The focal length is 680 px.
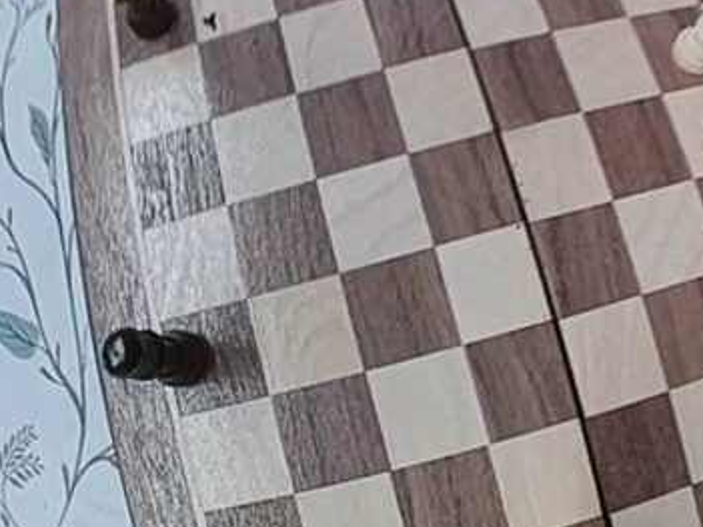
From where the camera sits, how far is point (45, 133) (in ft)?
0.840

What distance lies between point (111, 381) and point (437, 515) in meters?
0.111

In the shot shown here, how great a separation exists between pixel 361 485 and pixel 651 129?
5.70 inches

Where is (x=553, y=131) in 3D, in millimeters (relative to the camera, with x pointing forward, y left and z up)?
(207, -64, 42)

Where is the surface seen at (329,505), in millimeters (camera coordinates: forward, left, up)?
(195, 7, -72)

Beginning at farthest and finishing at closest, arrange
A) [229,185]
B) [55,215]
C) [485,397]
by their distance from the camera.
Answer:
[55,215]
[229,185]
[485,397]

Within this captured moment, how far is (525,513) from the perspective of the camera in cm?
18.8

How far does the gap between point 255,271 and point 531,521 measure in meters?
0.113

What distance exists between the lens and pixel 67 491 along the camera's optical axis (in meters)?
0.230

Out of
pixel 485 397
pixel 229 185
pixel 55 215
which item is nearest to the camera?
pixel 485 397

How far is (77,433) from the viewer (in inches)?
9.17

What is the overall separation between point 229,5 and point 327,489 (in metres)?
0.166

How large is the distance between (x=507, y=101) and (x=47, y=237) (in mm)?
177

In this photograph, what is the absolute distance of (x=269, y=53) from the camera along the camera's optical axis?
0.732 ft

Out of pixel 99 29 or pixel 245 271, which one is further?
pixel 99 29

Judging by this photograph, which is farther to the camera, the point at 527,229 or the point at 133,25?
the point at 133,25

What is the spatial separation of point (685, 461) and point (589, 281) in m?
0.064

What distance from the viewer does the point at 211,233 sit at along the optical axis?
0.702 ft

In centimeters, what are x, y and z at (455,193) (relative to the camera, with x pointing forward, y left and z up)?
(20.7, -3.2, 2.1)

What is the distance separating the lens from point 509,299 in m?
0.199

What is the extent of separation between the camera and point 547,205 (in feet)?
0.666

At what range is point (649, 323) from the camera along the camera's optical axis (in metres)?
0.193

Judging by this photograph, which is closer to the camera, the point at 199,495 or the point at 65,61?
the point at 199,495
